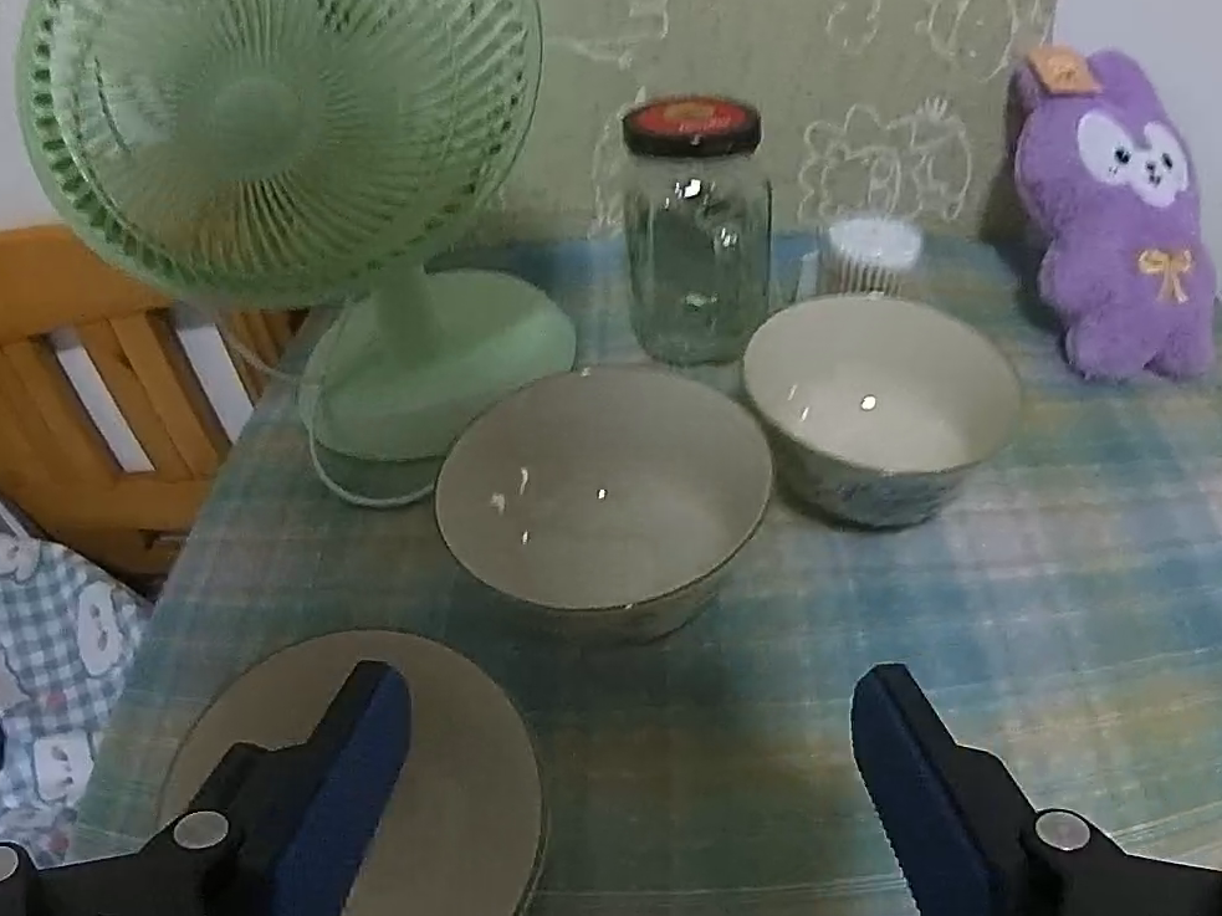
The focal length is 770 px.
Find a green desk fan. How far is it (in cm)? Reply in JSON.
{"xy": [289, 86], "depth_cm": 21.8}
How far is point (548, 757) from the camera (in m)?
0.28
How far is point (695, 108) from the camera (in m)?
0.37
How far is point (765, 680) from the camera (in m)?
0.29
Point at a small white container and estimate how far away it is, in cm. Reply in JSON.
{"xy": [873, 254], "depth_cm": 38.5}
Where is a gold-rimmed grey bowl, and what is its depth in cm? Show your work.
Location: (606, 502)
Edges: (476, 425), (733, 557)
Apparent span = √((733 − 476)² + (557 − 425)²) = 289 px
True span ≈ 11.7 cm
Distance = focal length × true span / apparent span = 770 × 11.7 / 289 = 31.2 cm
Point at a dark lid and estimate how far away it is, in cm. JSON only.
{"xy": [691, 127], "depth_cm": 35.1}
